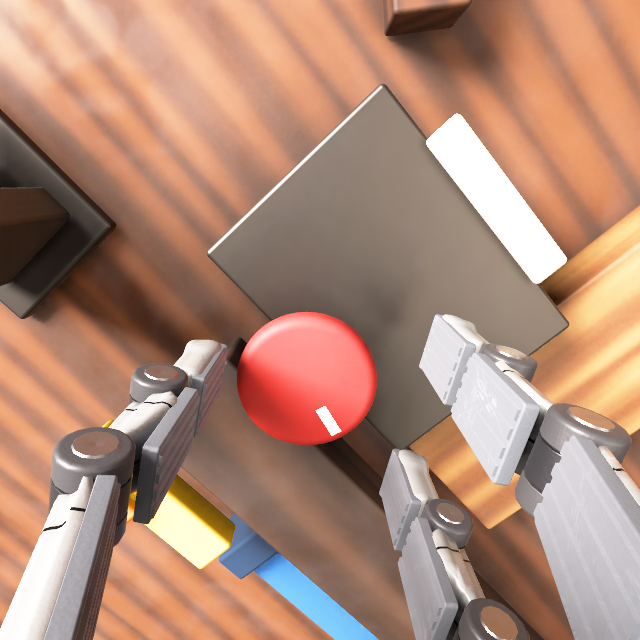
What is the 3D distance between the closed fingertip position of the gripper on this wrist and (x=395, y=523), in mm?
46

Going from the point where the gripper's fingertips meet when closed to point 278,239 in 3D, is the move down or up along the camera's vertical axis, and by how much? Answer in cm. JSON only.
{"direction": "up", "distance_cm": 6.1}

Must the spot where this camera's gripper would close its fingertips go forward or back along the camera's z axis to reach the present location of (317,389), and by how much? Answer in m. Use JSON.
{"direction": "forward", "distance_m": 0.019}

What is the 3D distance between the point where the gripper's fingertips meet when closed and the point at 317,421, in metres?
0.02

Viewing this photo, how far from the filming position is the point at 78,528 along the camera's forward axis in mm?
71

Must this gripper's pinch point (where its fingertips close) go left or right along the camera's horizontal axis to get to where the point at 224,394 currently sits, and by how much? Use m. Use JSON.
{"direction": "left", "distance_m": 0.037}

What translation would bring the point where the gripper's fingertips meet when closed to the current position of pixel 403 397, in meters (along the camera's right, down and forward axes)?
(0.037, 0.002, 0.046)

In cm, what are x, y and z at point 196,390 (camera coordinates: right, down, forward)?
(-3.3, 1.9, 12.1)

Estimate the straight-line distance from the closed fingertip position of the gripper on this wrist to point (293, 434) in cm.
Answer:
2.8

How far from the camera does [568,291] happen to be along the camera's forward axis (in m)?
0.20

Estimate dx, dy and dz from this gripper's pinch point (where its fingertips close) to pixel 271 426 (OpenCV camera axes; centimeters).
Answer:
(-1.7, 0.9, 2.3)

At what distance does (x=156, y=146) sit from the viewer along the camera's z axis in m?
0.21

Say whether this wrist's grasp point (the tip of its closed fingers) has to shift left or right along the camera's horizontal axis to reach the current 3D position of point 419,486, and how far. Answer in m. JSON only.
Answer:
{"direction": "right", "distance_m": 0.034}

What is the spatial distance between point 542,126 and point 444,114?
46mm

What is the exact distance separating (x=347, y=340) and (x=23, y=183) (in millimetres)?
168

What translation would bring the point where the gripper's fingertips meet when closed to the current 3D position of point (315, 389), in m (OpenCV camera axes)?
(0.000, -0.005, 0.019)

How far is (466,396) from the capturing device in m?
0.12

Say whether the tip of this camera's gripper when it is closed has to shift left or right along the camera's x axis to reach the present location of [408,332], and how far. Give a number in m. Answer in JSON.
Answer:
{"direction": "right", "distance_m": 0.037}

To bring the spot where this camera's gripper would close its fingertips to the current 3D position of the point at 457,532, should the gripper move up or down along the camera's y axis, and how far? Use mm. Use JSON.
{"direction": "down", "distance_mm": 32}

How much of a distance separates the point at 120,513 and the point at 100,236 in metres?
0.16
